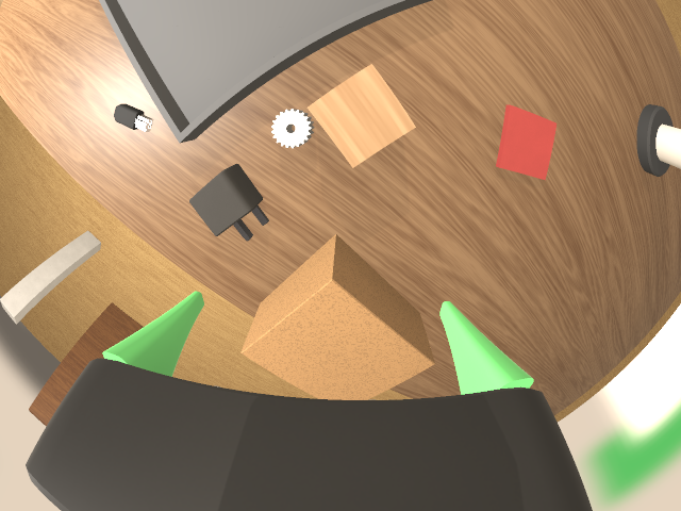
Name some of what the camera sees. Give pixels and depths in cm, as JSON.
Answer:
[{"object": "box", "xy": [338, 329], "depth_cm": 18.9}, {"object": "plug", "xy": [229, 202], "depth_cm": 18.5}, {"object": "tile", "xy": [526, 143], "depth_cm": 17.8}, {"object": "cube", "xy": [362, 115], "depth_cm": 14.3}, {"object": "gear", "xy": [284, 128], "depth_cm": 17.1}]

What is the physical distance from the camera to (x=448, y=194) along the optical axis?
8.29 inches

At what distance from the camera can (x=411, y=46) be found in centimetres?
15.5

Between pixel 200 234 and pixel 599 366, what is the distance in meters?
0.74

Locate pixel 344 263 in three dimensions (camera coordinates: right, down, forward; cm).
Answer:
(0.3, 0.6, 20.0)

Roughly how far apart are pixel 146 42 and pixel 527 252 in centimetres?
41.4

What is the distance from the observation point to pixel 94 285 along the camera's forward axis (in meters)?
1.46

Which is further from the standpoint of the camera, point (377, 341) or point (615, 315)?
point (615, 315)

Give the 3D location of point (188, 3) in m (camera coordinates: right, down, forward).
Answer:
(-0.124, -0.205, 0.129)

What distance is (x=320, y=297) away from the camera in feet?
0.58

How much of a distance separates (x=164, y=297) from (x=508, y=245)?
178.9 centimetres

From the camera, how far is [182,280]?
1.39 meters

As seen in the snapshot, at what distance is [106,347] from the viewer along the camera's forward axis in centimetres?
127.8

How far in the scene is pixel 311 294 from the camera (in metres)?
0.18

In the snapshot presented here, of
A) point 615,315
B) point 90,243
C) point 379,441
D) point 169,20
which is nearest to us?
point 379,441

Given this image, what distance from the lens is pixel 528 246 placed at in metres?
0.23

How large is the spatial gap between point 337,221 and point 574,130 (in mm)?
247

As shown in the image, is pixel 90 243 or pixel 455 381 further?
pixel 90 243
